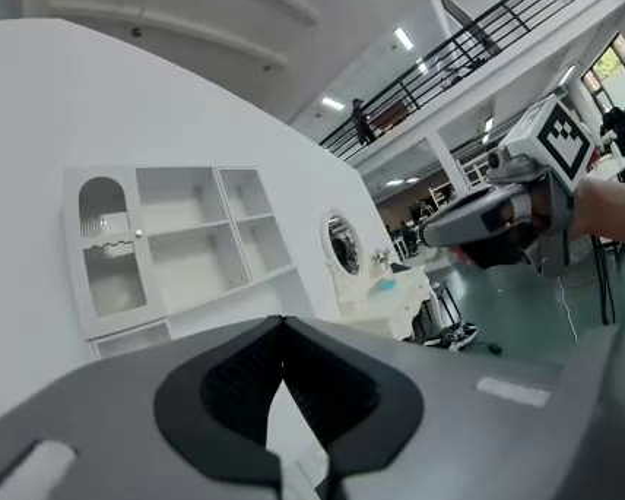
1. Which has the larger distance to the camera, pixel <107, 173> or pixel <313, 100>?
Pixel <313, 100>
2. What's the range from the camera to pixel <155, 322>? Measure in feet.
2.1 feet
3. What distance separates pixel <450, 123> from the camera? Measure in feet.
10.0 feet
